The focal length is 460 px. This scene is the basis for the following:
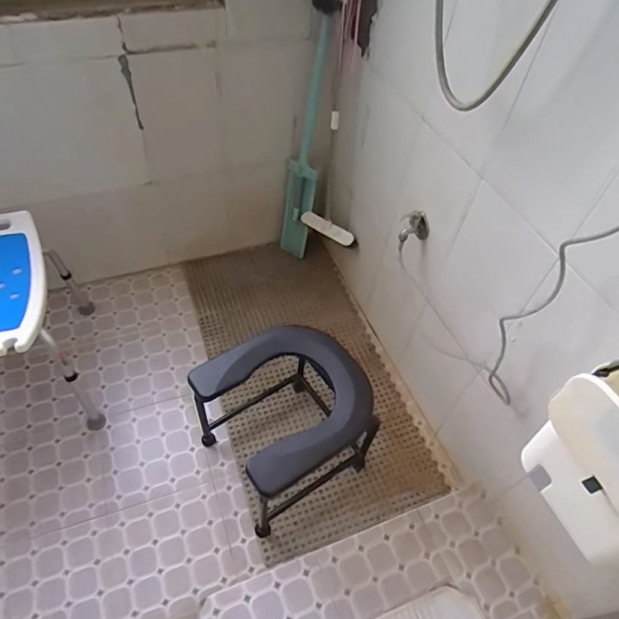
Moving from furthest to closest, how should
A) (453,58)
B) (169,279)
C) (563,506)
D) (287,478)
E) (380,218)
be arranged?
(169,279)
(380,218)
(453,58)
(287,478)
(563,506)

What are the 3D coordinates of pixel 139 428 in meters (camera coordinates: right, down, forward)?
(-0.533, 0.372, 1.409)

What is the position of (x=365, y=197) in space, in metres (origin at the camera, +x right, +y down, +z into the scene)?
(0.181, -0.361, 1.540)

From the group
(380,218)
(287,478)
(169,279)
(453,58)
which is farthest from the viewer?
(169,279)

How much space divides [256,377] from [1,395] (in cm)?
82.2

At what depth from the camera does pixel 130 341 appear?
163.7 centimetres

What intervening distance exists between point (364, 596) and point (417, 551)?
18.1 cm

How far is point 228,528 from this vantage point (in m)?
1.248

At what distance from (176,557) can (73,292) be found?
106.6 cm

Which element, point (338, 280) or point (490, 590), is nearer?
point (490, 590)

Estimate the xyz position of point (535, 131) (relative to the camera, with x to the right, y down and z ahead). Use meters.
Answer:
(0.419, -0.328, 0.896)

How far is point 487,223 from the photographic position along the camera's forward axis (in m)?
1.059

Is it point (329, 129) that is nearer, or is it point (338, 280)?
point (329, 129)

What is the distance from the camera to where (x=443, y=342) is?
135.0 cm

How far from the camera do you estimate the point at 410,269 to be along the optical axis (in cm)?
138.3

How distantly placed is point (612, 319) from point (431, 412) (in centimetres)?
73.2

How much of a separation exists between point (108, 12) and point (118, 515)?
1361mm

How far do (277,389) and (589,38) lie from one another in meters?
1.123

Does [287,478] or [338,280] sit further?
[338,280]

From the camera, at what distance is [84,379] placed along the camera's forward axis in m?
1.524

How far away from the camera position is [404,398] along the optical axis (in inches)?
61.17

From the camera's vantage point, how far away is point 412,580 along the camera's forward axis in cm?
112.3

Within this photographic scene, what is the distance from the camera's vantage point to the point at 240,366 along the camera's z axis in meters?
1.118
